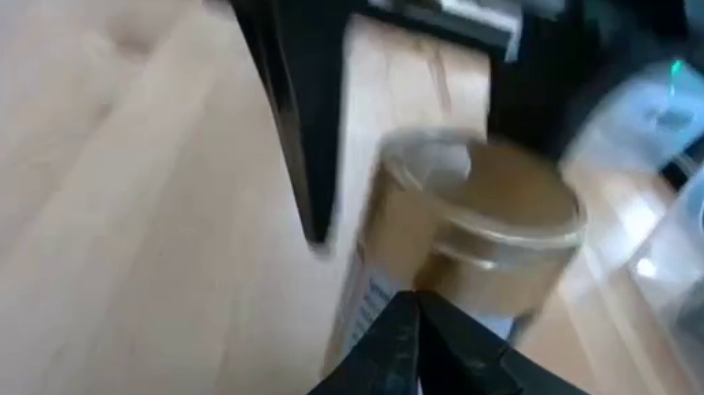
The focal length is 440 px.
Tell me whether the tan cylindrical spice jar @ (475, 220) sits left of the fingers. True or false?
false
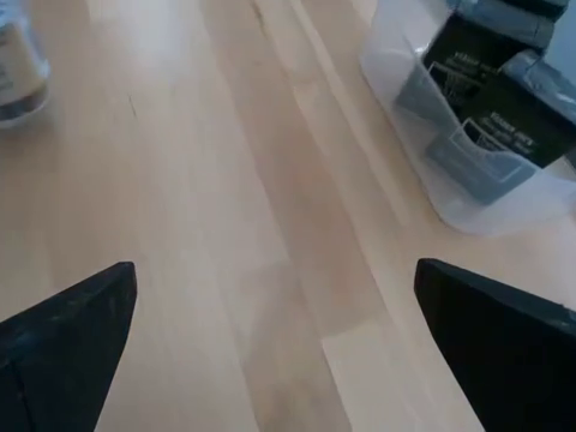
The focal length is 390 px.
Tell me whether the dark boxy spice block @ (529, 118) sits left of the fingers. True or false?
false
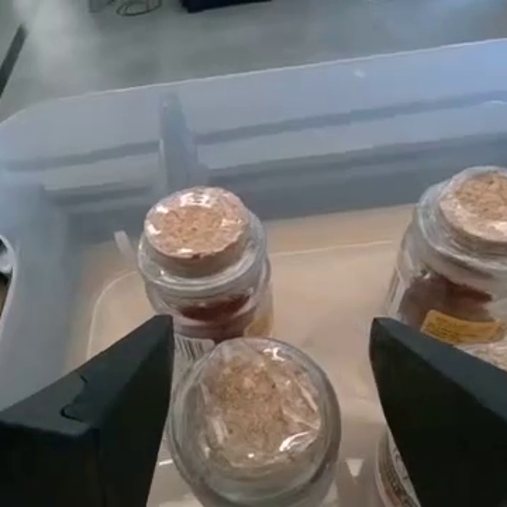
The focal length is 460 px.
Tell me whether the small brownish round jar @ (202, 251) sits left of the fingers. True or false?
true
